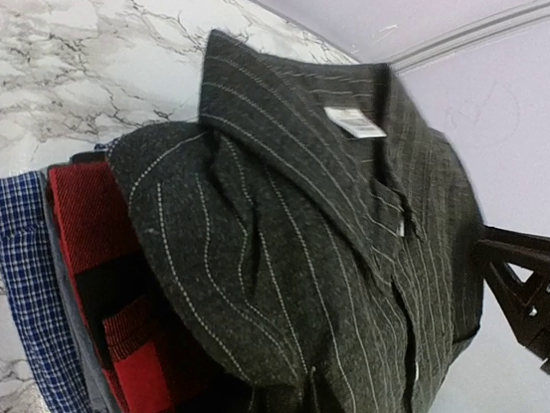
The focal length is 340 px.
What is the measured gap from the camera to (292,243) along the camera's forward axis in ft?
0.371

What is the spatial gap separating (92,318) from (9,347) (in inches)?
4.06

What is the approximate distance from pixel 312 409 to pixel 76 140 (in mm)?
223

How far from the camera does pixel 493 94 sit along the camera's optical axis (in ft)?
1.594

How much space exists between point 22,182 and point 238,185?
0.143 m

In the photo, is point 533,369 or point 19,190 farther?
point 533,369

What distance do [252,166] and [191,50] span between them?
23.3cm

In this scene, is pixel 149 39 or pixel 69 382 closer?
pixel 69 382

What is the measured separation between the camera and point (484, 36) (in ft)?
1.563

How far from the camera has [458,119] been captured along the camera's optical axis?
1.754 ft

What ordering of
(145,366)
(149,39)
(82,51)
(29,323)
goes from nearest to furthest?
(145,366), (29,323), (82,51), (149,39)

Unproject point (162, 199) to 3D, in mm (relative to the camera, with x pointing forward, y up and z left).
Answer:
(98, 2, 34)

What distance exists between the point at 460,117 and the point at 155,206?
59.6cm

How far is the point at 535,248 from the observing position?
200 mm

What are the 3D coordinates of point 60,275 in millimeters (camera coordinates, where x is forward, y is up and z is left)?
(147, -35, 112)

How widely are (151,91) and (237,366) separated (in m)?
0.243

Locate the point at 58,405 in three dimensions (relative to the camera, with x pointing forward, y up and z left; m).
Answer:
(0.141, -0.113, 0.125)

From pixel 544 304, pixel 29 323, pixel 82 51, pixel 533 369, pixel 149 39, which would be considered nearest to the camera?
pixel 29 323

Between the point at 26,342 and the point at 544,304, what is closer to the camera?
the point at 26,342

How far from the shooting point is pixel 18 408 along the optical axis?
5.43 inches

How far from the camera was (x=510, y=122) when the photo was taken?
467 mm

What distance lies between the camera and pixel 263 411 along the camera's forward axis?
69 mm

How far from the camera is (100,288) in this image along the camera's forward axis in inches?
4.62
